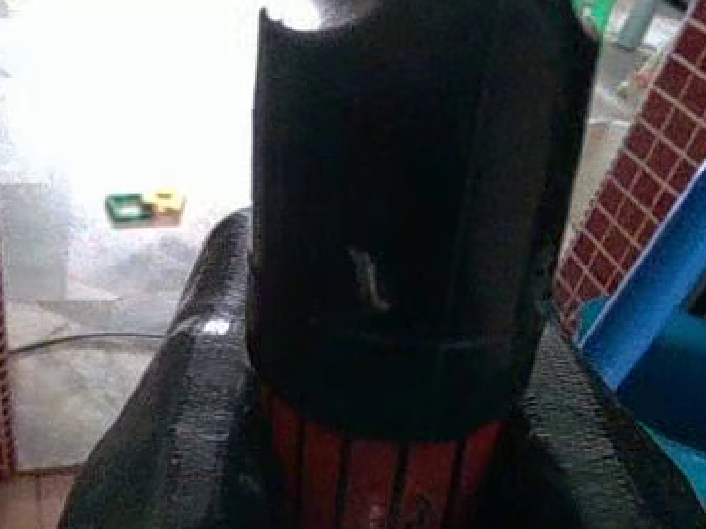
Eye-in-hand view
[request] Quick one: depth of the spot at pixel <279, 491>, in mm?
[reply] Approximately 66 mm.
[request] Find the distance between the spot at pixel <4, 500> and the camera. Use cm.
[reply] Approximately 89 cm.
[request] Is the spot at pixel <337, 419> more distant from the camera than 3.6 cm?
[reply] Yes.
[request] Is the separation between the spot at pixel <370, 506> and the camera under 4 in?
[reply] Yes.
